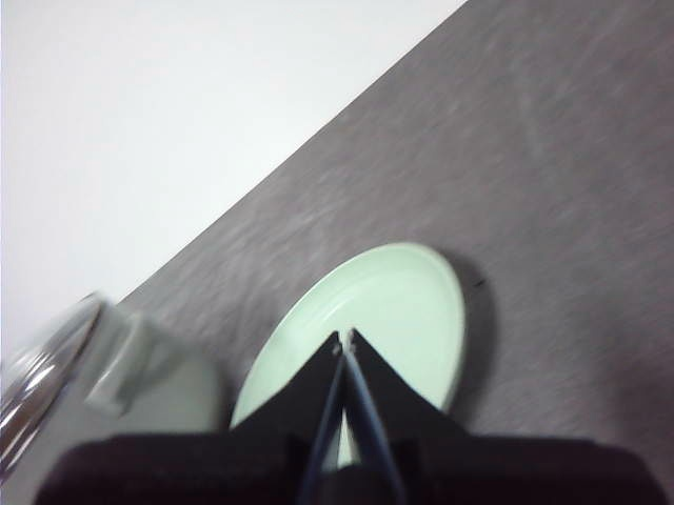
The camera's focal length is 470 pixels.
For the fingertips to be even with the shallow round pale green plate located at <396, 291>, the arm must advance 19.4 centimeters.
Moving straight along its axis, the tool tip reaches the level of the lid located at <36, 374> after 26.9 centimeters.
In the wrist view, the vertical jog that puts the tool tip in line with the lid located at <36, 374> is 20.3 centimeters down.
The side-to-side move that centers the gripper on the shallow round pale green plate is 3.8 centimeters right.
